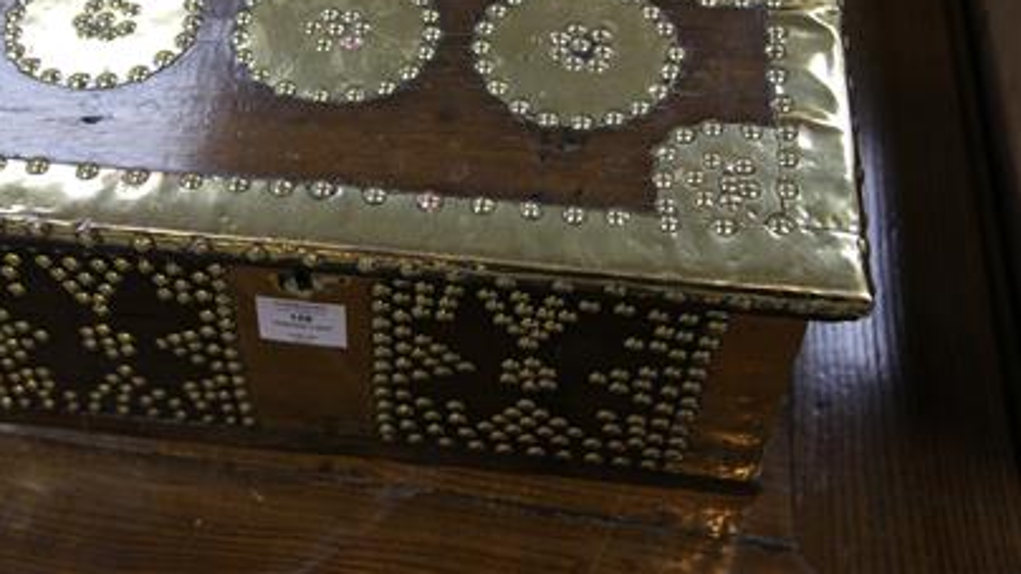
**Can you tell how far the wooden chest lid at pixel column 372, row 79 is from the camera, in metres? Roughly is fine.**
1.05 metres.

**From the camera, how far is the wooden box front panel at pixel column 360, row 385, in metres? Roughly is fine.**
1.08 metres.

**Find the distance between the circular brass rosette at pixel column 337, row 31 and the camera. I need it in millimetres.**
1078 millimetres.

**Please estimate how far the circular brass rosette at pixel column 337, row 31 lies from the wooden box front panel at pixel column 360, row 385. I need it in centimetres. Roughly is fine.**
19 centimetres.

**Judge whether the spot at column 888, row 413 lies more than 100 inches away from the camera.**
No.

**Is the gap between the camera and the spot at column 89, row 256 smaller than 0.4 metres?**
No.

